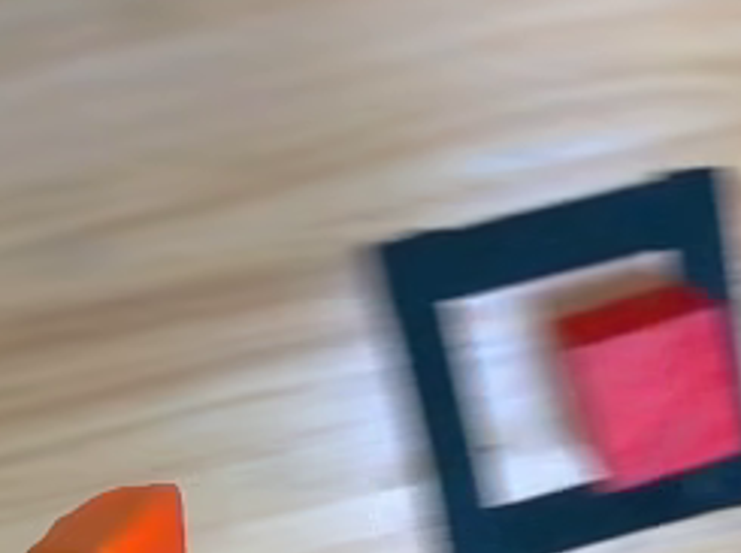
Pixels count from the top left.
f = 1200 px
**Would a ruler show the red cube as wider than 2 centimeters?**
Yes

